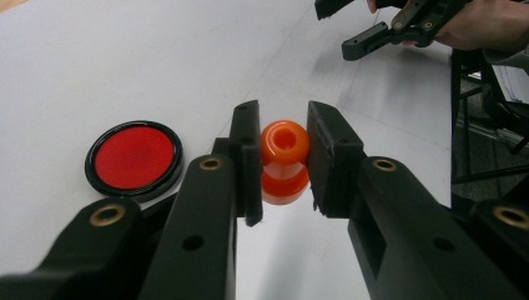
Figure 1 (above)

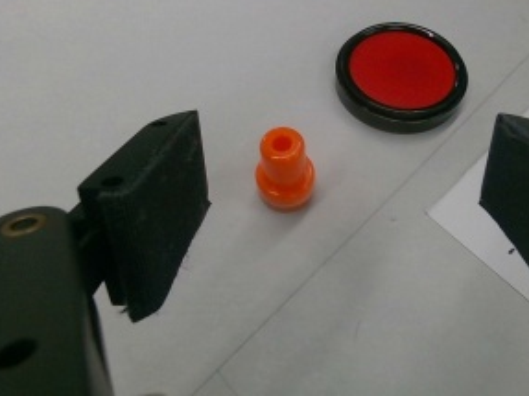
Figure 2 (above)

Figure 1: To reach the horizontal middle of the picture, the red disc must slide right.
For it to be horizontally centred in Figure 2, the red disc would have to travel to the left.
